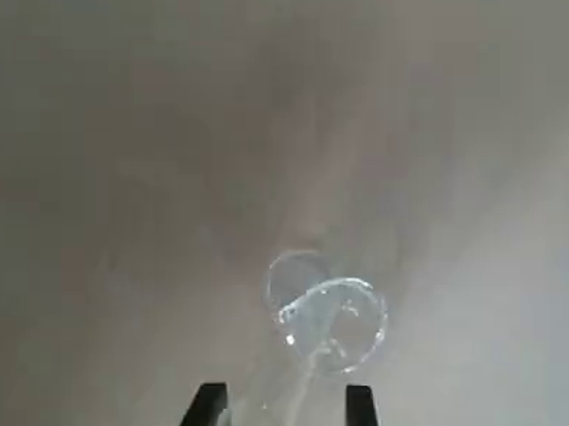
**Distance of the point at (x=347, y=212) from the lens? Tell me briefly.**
The range from the camera to the point at (x=347, y=212) is 11.9 in.

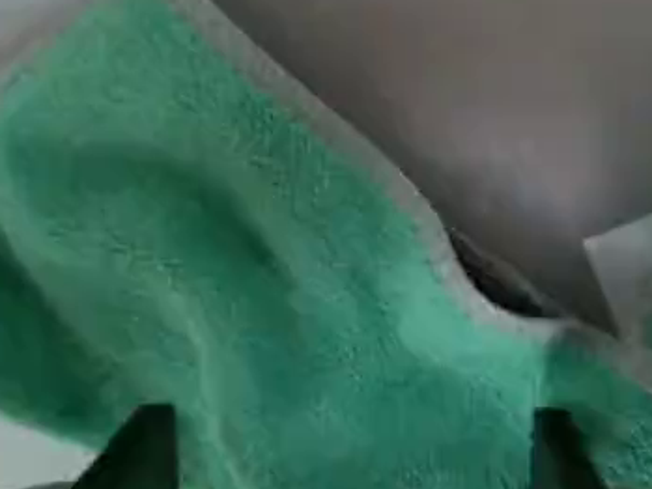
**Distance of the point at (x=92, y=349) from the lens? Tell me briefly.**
The range from the camera to the point at (x=92, y=349) is 6.2 in.

